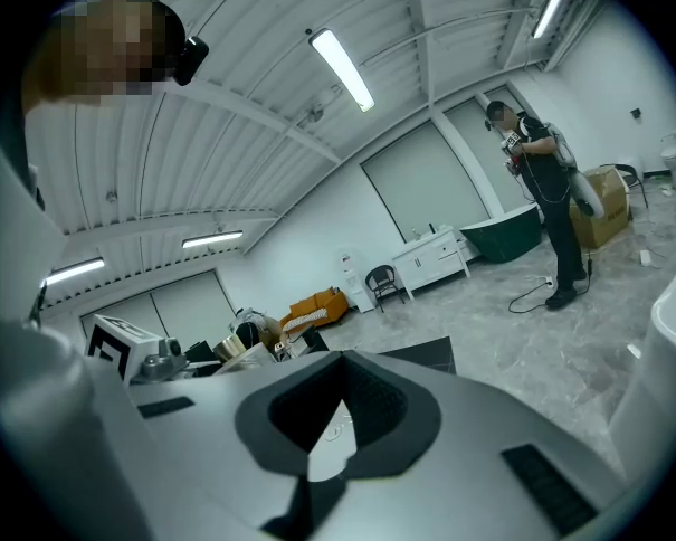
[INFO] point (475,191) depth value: 223.2 centimeters.
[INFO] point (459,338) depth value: 124.0 centimeters.
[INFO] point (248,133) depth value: 150.9 centimeters.
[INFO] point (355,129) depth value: 229.5 centimeters.
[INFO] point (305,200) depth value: 351.2 centimeters.
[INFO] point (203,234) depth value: 292.4 centimeters.
